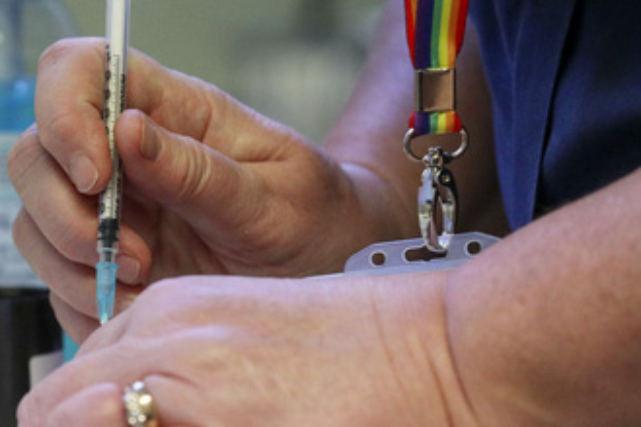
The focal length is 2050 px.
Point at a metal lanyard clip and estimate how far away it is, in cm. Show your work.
Location: (437, 199)
Endpoints: (435, 147), (437, 252)
Apparent size = √((437 - 435)² + (252 - 147)²) = 105 px
Physical size ≈ 3.6 cm
Depth = focal length × physical size / apparent size = 2050 × 3.6 / 105 = 70.3 cm
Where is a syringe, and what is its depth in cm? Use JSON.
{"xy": [113, 112], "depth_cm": 72.2}
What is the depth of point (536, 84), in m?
0.67
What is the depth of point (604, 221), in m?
0.57
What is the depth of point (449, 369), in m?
0.57
